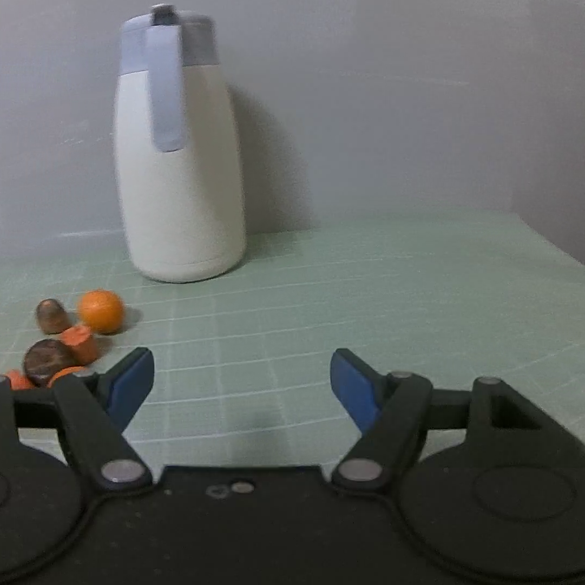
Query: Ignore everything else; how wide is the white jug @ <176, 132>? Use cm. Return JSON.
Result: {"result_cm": 12.2}
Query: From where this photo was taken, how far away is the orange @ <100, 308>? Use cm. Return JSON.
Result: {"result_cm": 32.0}
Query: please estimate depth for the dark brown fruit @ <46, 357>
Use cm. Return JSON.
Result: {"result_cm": 26.5}
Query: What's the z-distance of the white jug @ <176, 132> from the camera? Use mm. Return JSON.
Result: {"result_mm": 302}
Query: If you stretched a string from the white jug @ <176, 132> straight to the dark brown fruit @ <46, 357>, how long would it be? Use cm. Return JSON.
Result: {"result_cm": 19.7}
